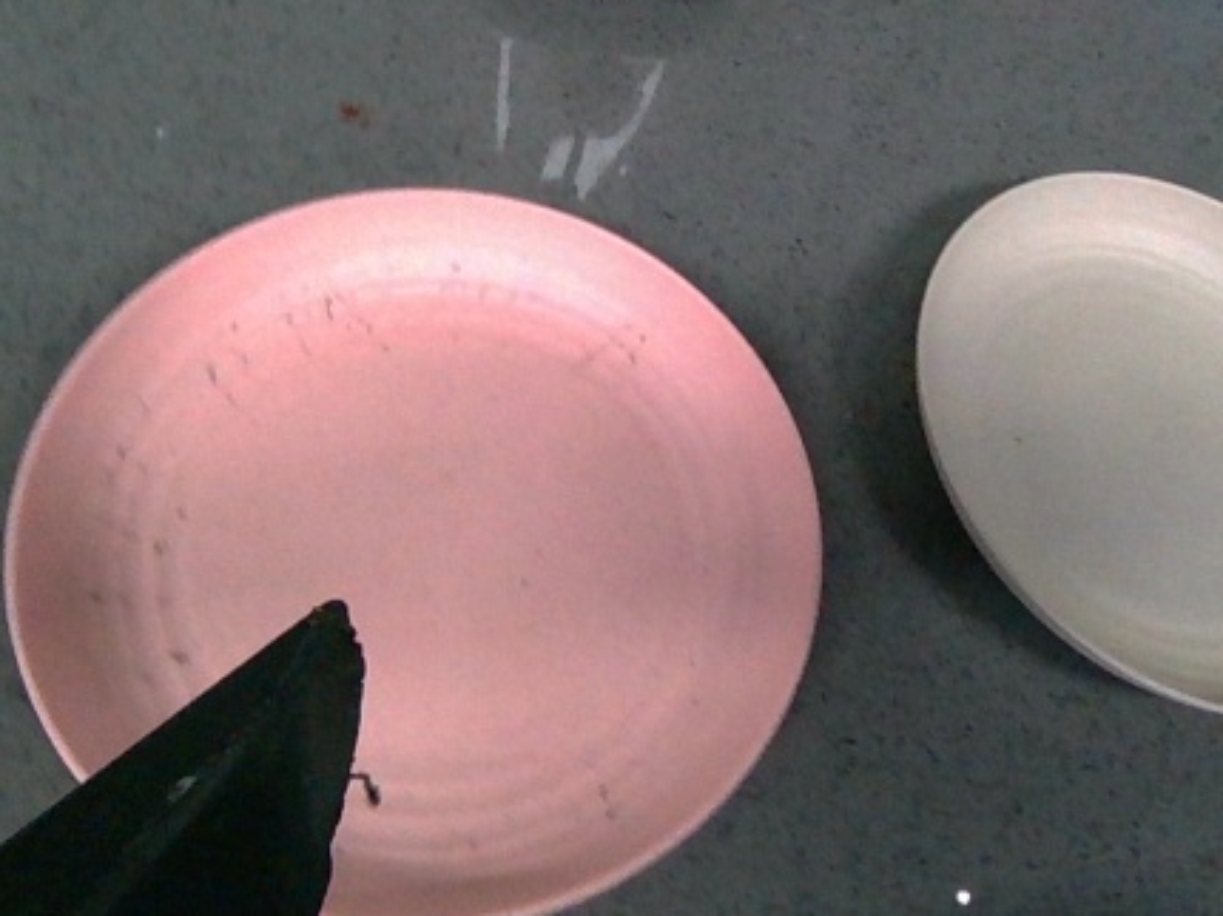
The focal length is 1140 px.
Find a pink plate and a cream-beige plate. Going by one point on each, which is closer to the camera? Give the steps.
Pink plate: pixel (453, 413), depth ≈ 36.6 cm
Cream-beige plate: pixel (1187, 448), depth ≈ 42.7 cm
Compare the depths: 36.6 < 42.7
Closer to the camera: pink plate
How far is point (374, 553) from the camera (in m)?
0.336
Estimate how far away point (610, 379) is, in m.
0.385
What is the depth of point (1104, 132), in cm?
51.6
